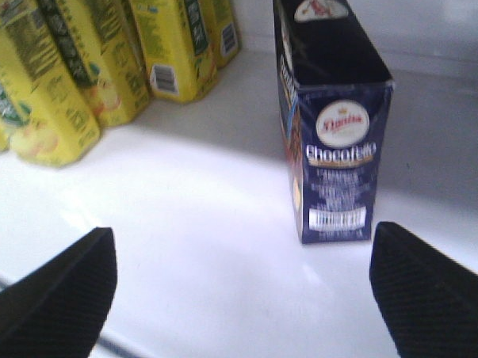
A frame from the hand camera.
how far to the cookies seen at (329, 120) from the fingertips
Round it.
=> 8 centimetres.
